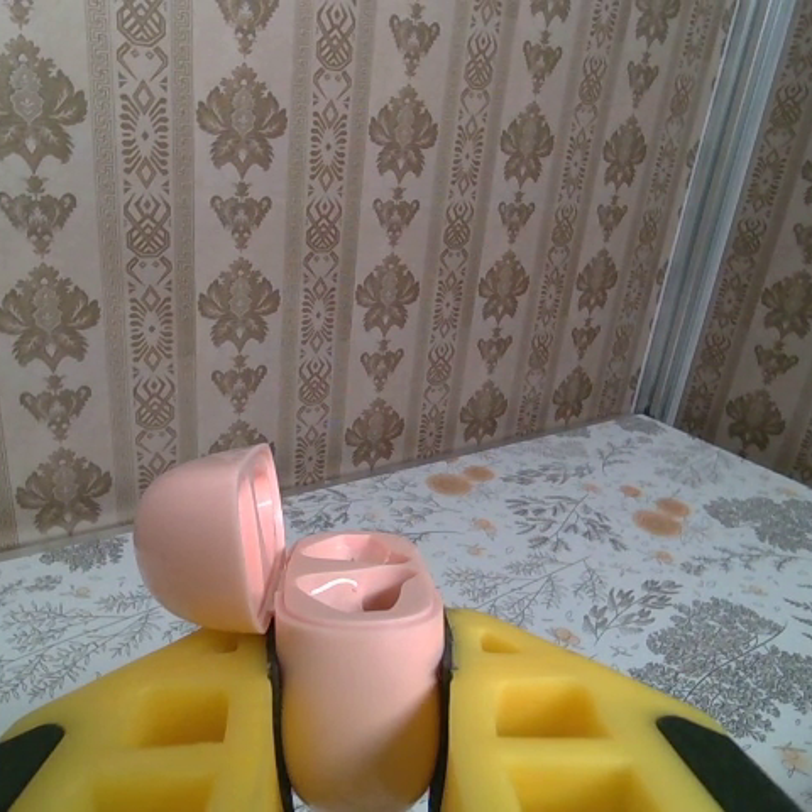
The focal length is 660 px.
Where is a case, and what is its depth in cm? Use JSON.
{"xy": [357, 660], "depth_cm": 7.0}
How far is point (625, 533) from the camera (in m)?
0.550
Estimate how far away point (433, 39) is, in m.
0.524
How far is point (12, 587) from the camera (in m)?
0.429
